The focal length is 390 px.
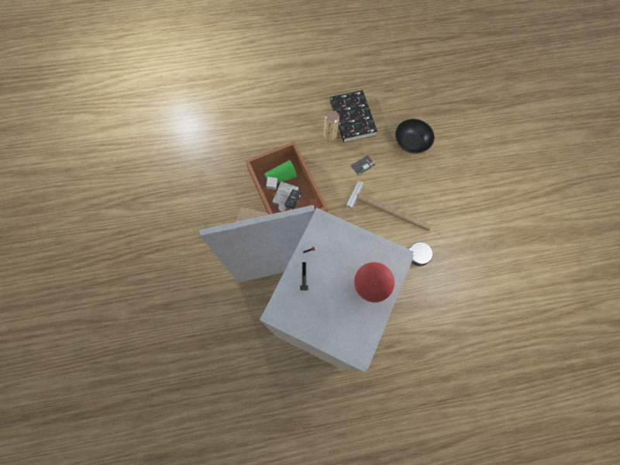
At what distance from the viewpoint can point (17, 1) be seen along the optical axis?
69.75 inches

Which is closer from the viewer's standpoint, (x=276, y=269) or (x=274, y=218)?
(x=274, y=218)

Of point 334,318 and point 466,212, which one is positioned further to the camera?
point 466,212

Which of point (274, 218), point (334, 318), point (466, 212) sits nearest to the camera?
point (334, 318)

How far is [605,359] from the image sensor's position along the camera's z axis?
1332 mm

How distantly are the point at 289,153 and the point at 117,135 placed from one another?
695mm

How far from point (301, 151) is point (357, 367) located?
38.66 inches

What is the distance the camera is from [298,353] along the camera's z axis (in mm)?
1318

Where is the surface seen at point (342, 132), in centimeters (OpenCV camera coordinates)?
(13.1, -39.6, 155.8)

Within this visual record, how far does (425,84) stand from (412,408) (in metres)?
1.277

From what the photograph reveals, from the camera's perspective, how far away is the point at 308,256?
2.824 feet

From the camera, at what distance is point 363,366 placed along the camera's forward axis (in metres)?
0.790

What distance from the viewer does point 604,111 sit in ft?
5.407

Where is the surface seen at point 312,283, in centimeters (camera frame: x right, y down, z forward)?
(0.6, 10.9, 84.2)

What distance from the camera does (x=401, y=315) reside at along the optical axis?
1.364 m

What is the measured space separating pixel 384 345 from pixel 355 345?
57.3 cm

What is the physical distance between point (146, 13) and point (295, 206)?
115.4 centimetres

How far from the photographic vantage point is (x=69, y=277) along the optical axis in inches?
54.45

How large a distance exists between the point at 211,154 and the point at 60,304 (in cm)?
75.8

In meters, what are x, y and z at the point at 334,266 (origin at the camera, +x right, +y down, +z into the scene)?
(0.053, 0.073, 0.855)

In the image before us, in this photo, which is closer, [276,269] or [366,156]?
[276,269]

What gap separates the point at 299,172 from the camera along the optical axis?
5.010 feet

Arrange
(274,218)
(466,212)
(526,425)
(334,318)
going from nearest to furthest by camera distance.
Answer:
(334,318), (274,218), (526,425), (466,212)
